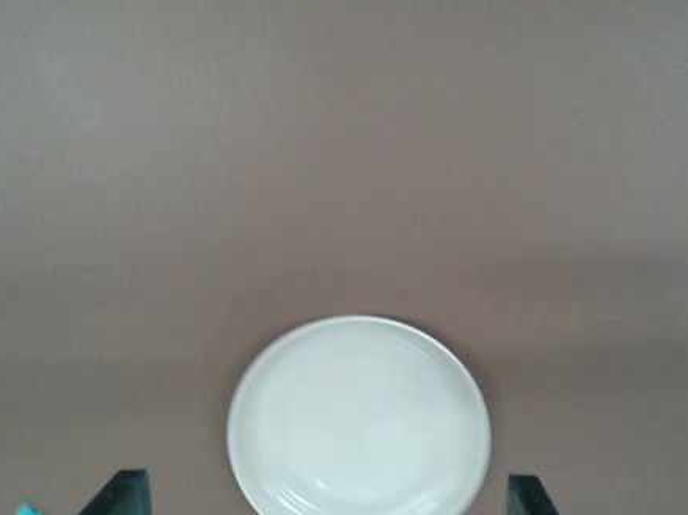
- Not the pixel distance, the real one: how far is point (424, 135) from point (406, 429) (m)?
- around 0.228 m
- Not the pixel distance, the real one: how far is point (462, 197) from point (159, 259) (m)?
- around 0.235 m
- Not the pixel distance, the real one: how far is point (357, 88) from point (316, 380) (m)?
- around 0.223 m
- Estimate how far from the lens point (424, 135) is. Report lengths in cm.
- around 44.2 cm
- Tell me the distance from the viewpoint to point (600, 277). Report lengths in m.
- around 0.448 m
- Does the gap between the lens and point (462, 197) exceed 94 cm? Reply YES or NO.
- NO
